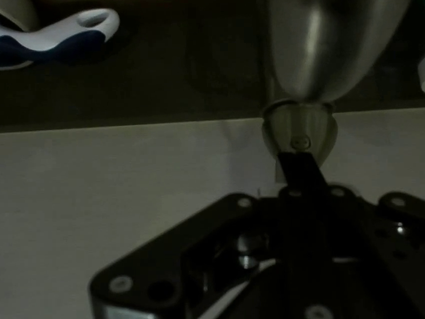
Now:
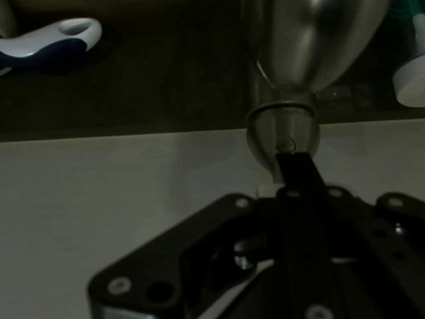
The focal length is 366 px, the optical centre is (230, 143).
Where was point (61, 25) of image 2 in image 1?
[80, 17]
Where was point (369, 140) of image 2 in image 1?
[392, 129]
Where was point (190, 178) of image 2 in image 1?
[209, 167]
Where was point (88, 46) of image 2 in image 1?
[106, 37]
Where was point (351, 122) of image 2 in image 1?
[374, 110]
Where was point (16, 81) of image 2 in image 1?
[39, 71]
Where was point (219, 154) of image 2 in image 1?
[238, 143]
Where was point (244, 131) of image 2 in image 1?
[261, 123]
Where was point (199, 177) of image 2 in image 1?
[217, 167]
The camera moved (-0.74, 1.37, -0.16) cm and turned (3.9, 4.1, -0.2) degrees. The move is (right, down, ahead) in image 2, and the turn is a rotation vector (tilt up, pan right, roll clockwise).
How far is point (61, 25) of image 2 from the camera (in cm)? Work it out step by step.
Same point in image 1: (80, 17)
Lens distortion: small
With the camera's turn undone = (80, 17) rotated by (-3.9, -4.1, 0.2) degrees = (52, 40)
Parallax in y = 40 - 25 = 15 px
Pixels from centre = 40 - 143 = -103 px
Depth = (focal length * move down - pixels from centre * move ahead) / parallax = (366 * 1.37 - (-103) * (-0.16)) / 15 = (501.42 - 16.48) / 15 = 484.94 / 15 = 32.3 cm
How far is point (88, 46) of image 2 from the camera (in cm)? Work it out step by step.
Same point in image 1: (106, 37)
Lens distortion: small
With the camera's turn undone = (106, 37) rotated by (-3.9, -4.1, 0.2) degrees = (79, 61)
Parallax in y = 61 - 46 = 15 px
Pixels from centre = 61 - 143 = -82 px
Depth = (focal length * move down - pixels from centre * move ahead) / parallax = (366 * 1.37 - (-82) * (-0.16)) / 15 = (501.42 - 13.12) / 15 = 488.3 / 15 = 32.6 cm
